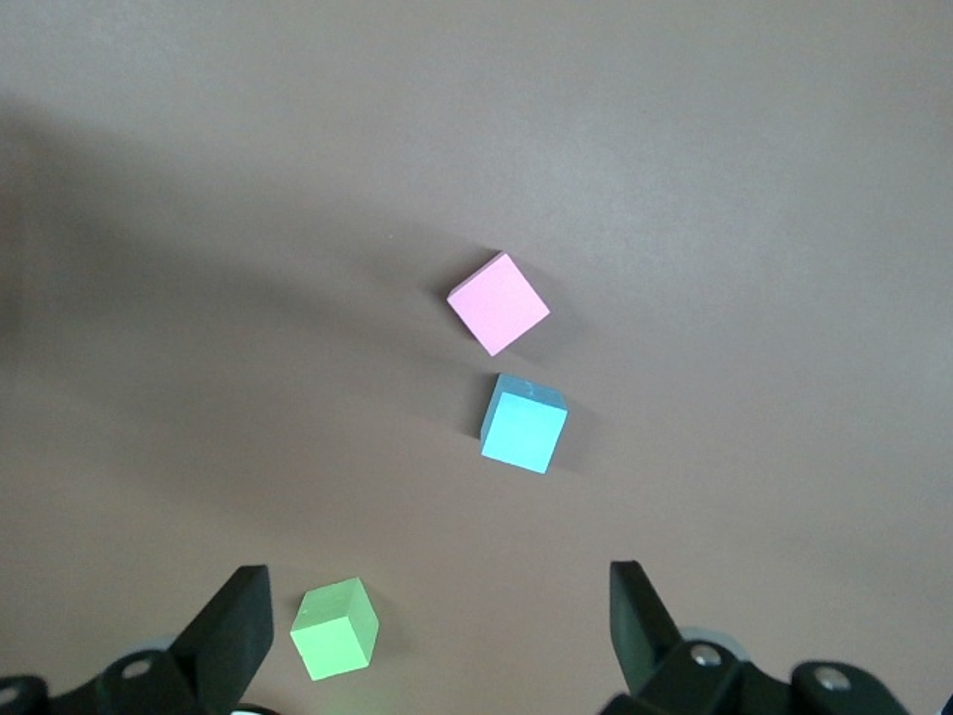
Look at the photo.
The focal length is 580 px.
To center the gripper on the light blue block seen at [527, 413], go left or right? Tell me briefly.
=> For the light blue block seen at [527, 413], it's right.
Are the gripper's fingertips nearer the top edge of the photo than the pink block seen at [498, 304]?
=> No.
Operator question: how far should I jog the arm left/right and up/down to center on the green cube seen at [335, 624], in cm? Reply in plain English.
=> 12.2 centimetres left and 23.4 centimetres down in the end effector's frame.
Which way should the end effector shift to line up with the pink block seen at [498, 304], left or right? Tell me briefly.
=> Right, I think.
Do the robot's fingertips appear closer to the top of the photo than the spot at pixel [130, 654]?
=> Yes.
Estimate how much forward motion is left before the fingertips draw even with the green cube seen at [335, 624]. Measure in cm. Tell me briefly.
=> The green cube seen at [335, 624] is 35.5 centimetres ahead.
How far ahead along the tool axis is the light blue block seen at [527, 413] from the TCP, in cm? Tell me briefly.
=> 32.1 centimetres along the approach axis.
